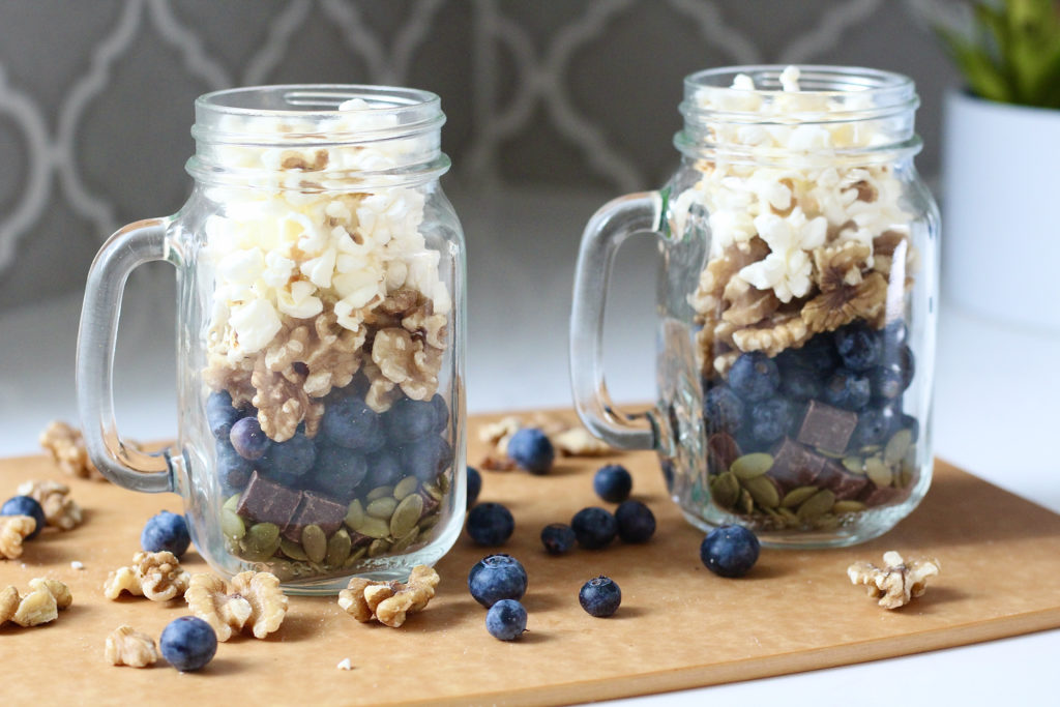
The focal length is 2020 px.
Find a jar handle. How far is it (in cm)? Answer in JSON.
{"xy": [101, 356], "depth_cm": 54.9}
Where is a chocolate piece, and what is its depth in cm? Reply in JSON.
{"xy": [268, 501], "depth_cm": 52.6}
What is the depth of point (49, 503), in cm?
59.1
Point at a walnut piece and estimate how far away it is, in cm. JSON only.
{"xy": [238, 604], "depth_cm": 51.4}
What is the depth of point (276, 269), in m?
0.509
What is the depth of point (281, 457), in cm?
52.2
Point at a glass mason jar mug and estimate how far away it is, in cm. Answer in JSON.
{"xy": [302, 336], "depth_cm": 51.3}
